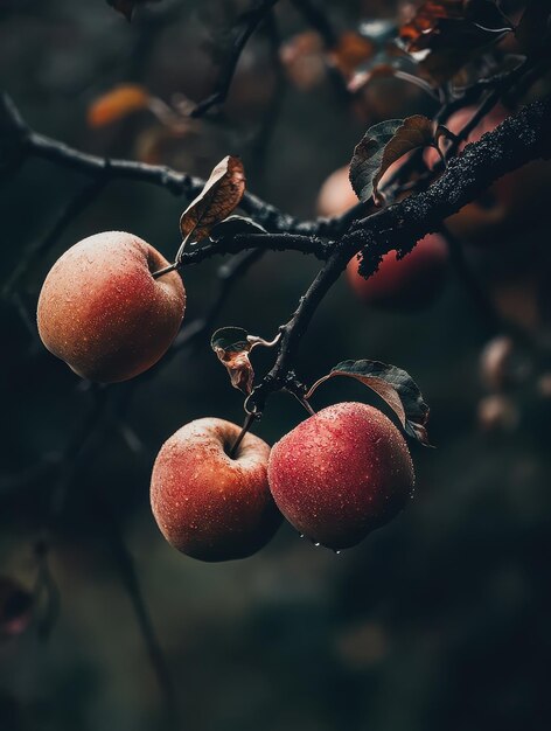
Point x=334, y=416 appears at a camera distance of fifty-eight centimetres.
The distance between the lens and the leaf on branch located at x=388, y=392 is fifty-six centimetres.
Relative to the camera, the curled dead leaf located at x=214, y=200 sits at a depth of fifty-six centimetres.
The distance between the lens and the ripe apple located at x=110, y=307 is fifty-five centimetres.
